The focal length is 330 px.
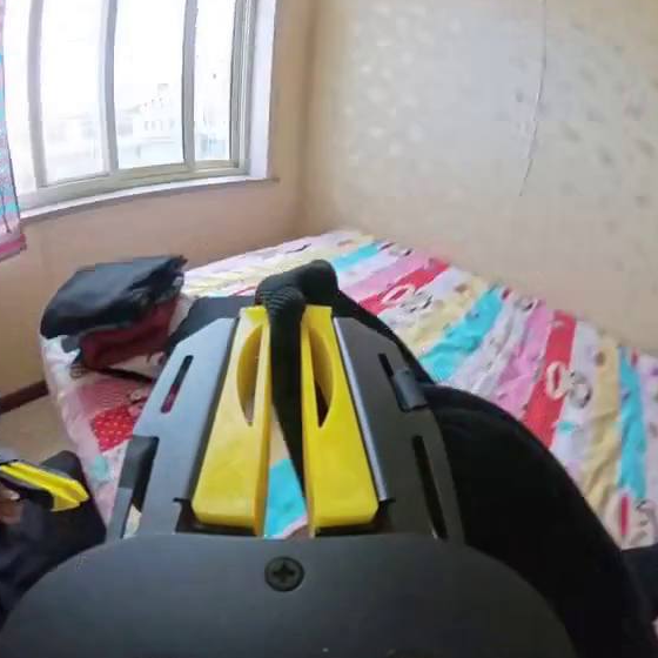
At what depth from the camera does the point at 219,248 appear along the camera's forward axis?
77.07 inches

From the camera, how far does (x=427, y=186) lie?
174.7 centimetres

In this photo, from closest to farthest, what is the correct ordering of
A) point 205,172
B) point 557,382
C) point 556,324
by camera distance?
point 557,382
point 556,324
point 205,172

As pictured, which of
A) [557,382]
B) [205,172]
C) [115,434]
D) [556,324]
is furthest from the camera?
[205,172]

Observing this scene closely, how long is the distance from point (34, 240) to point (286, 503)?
159.3cm

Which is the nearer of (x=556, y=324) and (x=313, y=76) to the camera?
(x=556, y=324)

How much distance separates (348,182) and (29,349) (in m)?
2.171

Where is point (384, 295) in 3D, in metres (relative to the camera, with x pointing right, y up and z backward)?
(0.246, 0.145, -1.439)

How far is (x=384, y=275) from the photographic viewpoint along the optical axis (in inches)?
63.43

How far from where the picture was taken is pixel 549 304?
1.550 meters

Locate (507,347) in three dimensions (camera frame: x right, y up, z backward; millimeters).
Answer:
(704, -74, -1214)

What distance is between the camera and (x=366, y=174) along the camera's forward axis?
76.64 inches

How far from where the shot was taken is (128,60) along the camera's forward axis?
3.930 ft

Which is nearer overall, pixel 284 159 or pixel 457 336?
pixel 457 336

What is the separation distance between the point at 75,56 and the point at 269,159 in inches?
52.92

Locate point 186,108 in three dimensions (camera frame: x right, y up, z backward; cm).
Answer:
(-82.9, 134.1, -160.3)

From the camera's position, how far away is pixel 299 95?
1.913m

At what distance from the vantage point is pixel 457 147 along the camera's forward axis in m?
1.549

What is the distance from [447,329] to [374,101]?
56.80 inches

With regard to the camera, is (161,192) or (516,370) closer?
(516,370)

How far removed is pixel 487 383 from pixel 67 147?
2.183 metres

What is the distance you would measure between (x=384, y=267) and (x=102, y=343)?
53.53 inches

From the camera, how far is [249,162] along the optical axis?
2070mm
